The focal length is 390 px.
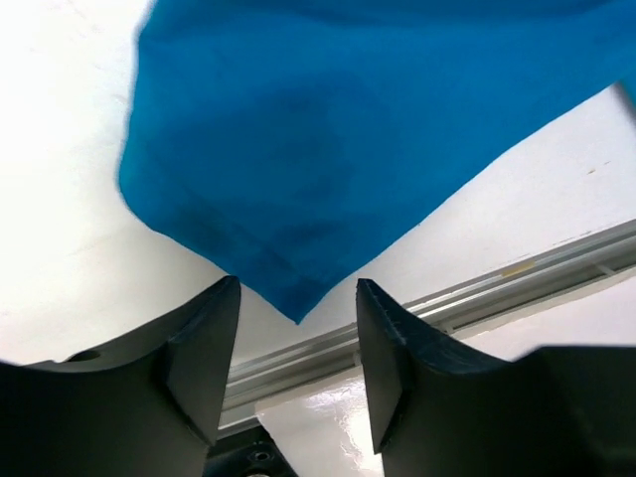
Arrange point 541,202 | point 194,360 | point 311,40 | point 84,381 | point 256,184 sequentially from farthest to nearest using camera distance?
point 541,202 > point 256,184 > point 311,40 > point 194,360 > point 84,381

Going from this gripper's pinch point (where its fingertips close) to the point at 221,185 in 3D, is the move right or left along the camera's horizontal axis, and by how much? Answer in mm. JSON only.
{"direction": "left", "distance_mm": 29}

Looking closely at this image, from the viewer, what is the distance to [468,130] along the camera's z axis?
15.2 cm

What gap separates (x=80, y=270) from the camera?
0.159 metres

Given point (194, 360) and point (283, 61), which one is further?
point (283, 61)

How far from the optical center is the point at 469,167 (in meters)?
0.160

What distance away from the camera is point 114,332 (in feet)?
0.583

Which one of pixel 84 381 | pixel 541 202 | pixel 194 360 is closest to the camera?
pixel 84 381

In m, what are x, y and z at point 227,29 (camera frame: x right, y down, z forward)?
(-0.026, -0.067, 0.122)

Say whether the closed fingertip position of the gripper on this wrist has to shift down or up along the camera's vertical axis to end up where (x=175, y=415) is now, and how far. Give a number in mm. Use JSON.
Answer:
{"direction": "down", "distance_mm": 21}

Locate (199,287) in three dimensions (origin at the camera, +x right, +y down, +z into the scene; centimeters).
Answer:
(-4.9, 2.0, 17.2)

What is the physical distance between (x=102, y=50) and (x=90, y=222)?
0.206ft

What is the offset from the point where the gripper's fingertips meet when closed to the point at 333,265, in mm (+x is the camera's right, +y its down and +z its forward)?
(16, -6, 26)

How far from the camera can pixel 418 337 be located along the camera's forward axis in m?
0.088

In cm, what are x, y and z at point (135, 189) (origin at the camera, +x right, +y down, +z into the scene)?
(-6.5, -2.0, 14.5)

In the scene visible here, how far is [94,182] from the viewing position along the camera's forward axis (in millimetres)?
142

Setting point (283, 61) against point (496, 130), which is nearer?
point (283, 61)

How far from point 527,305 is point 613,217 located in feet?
0.194

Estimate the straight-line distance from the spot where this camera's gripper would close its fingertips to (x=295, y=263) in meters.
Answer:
0.024

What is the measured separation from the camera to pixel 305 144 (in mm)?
145

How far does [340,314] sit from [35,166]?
14.0 centimetres

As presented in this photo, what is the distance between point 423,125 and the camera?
0.486 feet

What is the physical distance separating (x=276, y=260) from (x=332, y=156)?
5.1cm

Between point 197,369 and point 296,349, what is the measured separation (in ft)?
0.351

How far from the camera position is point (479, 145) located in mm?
156
